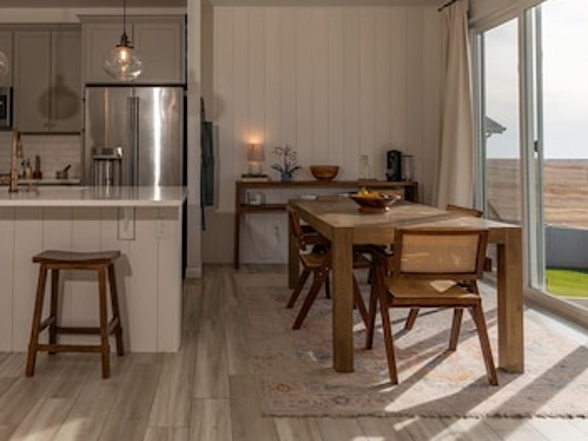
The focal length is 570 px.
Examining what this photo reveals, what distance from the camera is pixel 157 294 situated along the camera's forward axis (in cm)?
315

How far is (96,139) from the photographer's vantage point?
5.13 metres

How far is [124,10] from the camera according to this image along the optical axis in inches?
220

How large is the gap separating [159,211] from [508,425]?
193 cm

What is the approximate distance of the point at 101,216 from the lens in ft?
10.1

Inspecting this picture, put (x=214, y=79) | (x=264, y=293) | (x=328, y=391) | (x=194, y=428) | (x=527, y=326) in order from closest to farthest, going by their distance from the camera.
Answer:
(x=194, y=428) < (x=328, y=391) < (x=527, y=326) < (x=264, y=293) < (x=214, y=79)

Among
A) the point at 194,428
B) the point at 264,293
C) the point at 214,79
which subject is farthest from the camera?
the point at 214,79

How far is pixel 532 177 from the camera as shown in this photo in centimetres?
471

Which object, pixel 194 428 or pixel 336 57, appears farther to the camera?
pixel 336 57

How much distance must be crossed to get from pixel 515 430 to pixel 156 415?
1429 millimetres

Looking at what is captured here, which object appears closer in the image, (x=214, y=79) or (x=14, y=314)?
(x=14, y=314)

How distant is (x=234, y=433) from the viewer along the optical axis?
222 cm

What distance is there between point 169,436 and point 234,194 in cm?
403

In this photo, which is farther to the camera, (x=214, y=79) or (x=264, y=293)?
(x=214, y=79)

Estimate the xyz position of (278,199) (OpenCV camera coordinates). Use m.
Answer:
(-0.19, -0.23, 6.14)

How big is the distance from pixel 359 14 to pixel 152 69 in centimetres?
231

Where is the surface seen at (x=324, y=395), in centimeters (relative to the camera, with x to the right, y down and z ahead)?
(12, 79, 264)

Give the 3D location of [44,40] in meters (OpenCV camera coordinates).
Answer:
(-2.51, -1.81, 5.34)

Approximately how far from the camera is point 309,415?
2.42m

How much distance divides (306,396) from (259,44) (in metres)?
4.30

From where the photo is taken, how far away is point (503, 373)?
304cm

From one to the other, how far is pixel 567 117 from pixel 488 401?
2428mm

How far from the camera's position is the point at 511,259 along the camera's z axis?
3.01 metres
